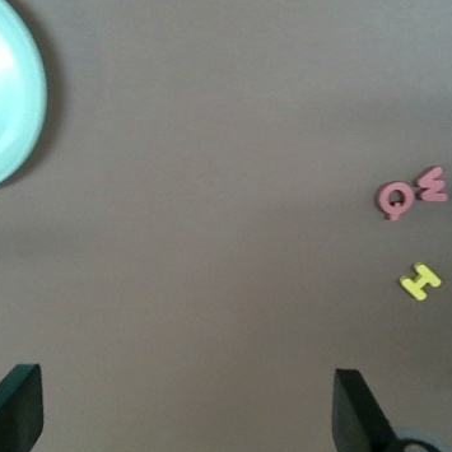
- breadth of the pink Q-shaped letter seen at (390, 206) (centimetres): 3.4
